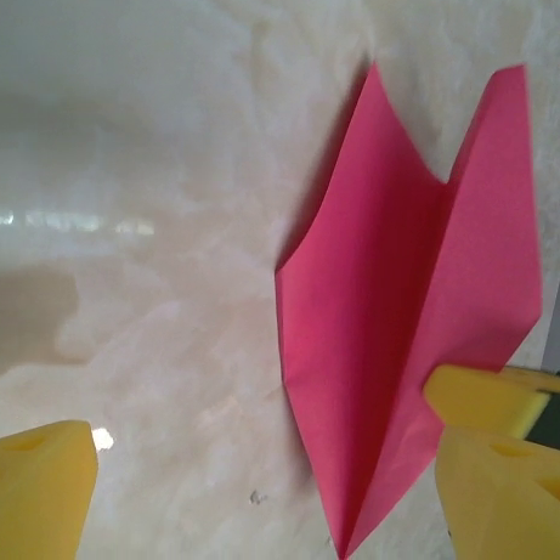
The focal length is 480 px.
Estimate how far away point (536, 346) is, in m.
0.516
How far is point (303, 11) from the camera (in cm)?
15.8
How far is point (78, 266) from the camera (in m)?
0.118
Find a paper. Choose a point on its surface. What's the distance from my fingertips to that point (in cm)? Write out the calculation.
Where the fingertips would meet: pixel (267, 447), depth ≈ 9.4 cm
Paper: pixel (463, 267), depth ≈ 16.6 cm
Forward = object depth - fingertip depth = 16.6 - 9.4 = 7.2 cm
Right of the fingertips ≈ 6.9 cm
Down from the fingertips ≈ -3.6 cm
Total distance = √(forward² + right² + down²) = √(7.2² + 6.9² + (-3.6)²) = 10.6 cm
